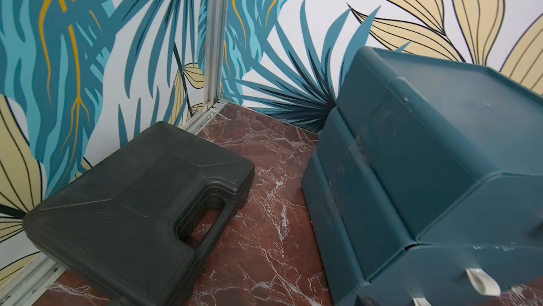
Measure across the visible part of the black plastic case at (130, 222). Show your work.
Actual span ≈ 22.6 cm
Endpoints: (90, 280), (192, 134)
Span in pixels = √((192 - 90)² + (280 - 134)²) = 178 px
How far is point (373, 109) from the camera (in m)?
0.247
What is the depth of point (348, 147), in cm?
28.6
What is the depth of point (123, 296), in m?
0.217
